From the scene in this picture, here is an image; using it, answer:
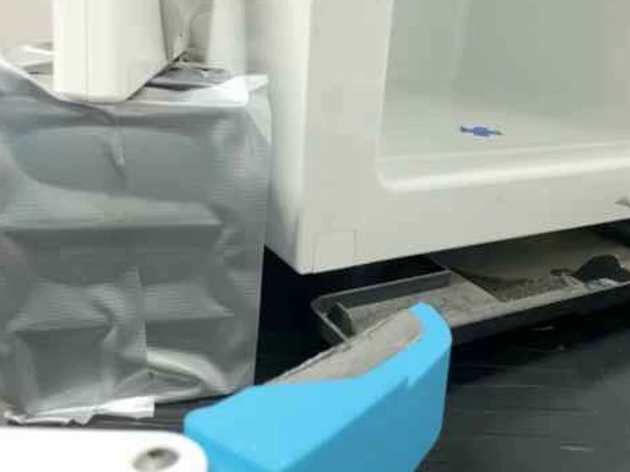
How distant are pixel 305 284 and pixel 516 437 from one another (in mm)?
126

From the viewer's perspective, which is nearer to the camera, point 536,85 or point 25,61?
point 25,61

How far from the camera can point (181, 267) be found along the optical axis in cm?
20.5

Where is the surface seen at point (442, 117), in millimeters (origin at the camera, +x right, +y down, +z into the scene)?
(83, -77, 383)

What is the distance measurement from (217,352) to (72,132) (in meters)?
0.091

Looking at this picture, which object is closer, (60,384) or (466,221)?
(60,384)

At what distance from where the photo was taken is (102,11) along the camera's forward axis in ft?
0.568

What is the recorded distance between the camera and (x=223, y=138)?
0.191 meters

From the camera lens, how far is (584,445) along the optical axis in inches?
8.16

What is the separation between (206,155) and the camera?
0.192 metres

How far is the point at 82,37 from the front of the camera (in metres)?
0.173

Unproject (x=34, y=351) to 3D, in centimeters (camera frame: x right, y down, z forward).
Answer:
(-9.3, 3.9, 20.5)

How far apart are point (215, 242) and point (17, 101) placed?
0.233ft

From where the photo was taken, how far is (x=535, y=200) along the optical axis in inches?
11.12

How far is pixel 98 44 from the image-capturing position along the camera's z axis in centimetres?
17.4

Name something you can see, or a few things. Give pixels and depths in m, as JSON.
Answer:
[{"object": "dark tray", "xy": [534, 305], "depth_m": 0.245}]

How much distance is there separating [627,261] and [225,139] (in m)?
0.225

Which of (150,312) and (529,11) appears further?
(529,11)
